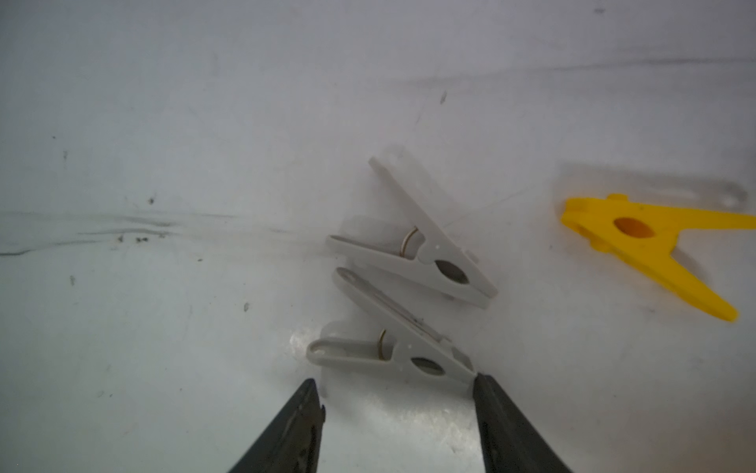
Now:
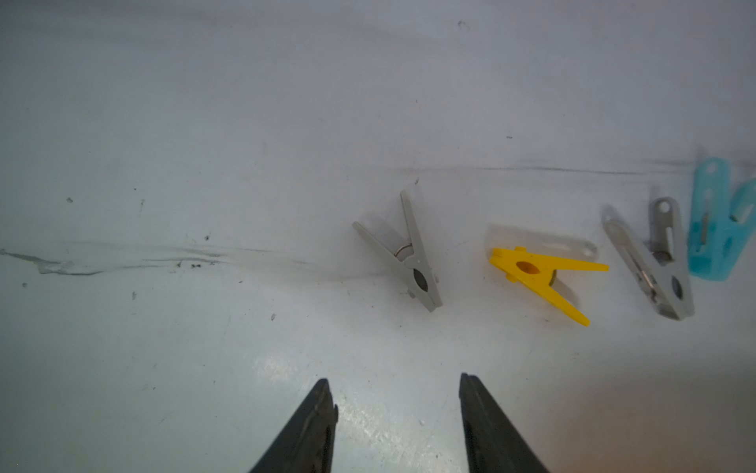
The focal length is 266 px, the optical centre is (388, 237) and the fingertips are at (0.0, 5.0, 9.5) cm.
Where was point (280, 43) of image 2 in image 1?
out of view
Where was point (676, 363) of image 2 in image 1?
out of view
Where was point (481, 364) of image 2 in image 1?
[544, 374]
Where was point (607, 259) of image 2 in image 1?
out of view
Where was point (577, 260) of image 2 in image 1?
[721, 213]
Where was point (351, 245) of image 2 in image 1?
[348, 203]
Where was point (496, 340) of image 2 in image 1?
[569, 341]
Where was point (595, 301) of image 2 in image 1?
[738, 278]
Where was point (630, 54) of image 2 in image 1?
out of view
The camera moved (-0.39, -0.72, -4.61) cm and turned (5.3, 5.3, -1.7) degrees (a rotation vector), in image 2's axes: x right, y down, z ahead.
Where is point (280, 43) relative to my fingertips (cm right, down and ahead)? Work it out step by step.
In image 1: out of view, so can't triangulate
Estimated depth ≈ 14.0 cm
Right of the camera ≈ -5.7 cm
Down from the camera ≈ -9.6 cm
From the fingertips = (right, down, depth) − fingertips = (-5.7, -9.6, 14.0) − (0.0, 5.0, 9.5) = (-5.7, -14.6, 4.5) cm
Between the fingers? no
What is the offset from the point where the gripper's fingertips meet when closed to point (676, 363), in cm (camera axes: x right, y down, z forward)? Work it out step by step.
In image 1: out of view, so can't triangulate
Estimated depth ≈ 14.2 cm
Right of the camera ≈ 15.5 cm
Down from the camera ≈ 6.4 cm
From the fingertips = (right, down, depth) − fingertips = (15.5, 6.4, 14.2) − (0.0, 5.0, 9.5) = (15.5, 1.4, 4.7) cm
Between the fingers? no
